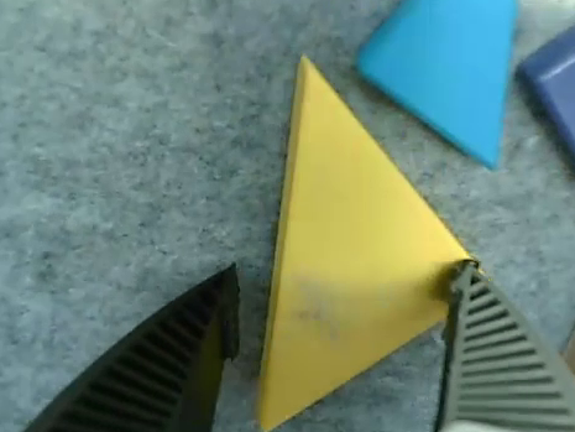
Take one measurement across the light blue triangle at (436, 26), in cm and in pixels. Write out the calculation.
Physical size ≈ 2.2 cm
Edge pixels: (386, 20), (512, 36)
Size in pixels = sqrt((512 - 386)^2 + (36 - 20)^2) = 127 px
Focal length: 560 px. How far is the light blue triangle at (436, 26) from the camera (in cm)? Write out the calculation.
Depth = focal length * physical size / size in pixels = 560 * 2.2 / 127 = 9.7 cm
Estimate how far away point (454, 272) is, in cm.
12.0
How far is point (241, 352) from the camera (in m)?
0.150
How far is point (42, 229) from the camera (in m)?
0.129
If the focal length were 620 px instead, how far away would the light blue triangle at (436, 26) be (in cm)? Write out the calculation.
Depth = focal length * physical size / size in pixels = 620 * 2.2 / 127 = 10.7 cm
